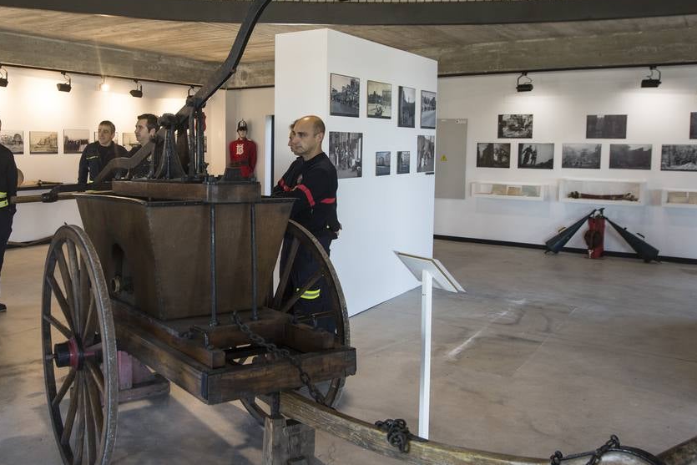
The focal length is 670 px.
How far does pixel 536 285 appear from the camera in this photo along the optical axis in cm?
851

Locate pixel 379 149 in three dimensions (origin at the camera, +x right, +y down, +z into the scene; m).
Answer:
(0.31, -0.87, 6.98)

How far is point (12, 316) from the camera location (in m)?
6.13

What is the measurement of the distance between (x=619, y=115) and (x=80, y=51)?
875 centimetres

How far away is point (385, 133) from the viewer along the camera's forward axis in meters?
7.07

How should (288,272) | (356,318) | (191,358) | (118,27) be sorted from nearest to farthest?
(191,358)
(288,272)
(356,318)
(118,27)

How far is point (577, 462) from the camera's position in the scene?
64.4 inches

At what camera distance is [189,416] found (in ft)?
13.1

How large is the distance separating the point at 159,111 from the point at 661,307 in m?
9.36

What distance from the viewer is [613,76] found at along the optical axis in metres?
10.9

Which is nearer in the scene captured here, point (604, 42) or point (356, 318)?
point (356, 318)

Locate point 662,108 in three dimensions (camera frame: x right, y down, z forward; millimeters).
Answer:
(4709, -1891, 10665)

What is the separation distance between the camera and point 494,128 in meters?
12.0

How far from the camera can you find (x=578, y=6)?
8.58 m

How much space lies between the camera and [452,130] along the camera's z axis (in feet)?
40.5

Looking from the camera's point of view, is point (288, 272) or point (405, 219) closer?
point (288, 272)

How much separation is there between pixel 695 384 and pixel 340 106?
3.54 metres

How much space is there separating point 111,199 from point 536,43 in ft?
30.4

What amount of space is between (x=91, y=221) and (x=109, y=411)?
1.25m

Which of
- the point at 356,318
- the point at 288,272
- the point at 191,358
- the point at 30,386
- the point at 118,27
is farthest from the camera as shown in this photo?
the point at 118,27

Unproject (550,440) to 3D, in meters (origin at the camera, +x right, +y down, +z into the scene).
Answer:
(1.12, 1.17, 3.93)

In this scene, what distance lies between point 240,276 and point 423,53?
934 centimetres

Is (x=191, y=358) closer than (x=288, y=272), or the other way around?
(x=191, y=358)
